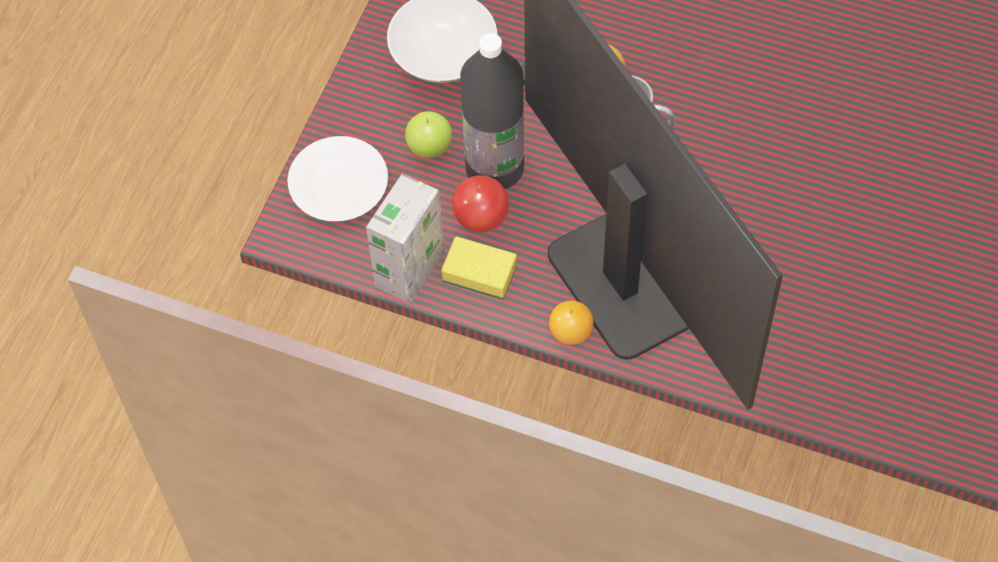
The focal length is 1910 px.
From the camera's point of view, which is nearer: the box seen at (x=405, y=237) or the point at (x=388, y=316)?
The box seen at (x=405, y=237) is in front.

distance from camera to the monitor seen at (x=651, y=207)? Measure in feet. A rough figure will do.
Estimated at 8 ft.

what is distance between the point at (x=406, y=26) and the plate seen at (x=337, y=178)
Measure in feet. A rough figure will do.
~1 ft

what is distance between the box seen at (x=405, y=237) and the monitor seen at (x=651, y=207)
Measure in feet. A rough figure will do.
Approximately 1 ft.

I want to know how far the plate seen at (x=337, y=178) is from the camera. Measure in feet. A rough figure will do.
The plate seen at (x=337, y=178) sits about 9 ft away.

the camera and the bottle seen at (x=493, y=113) more than 5 ft apart?
Yes

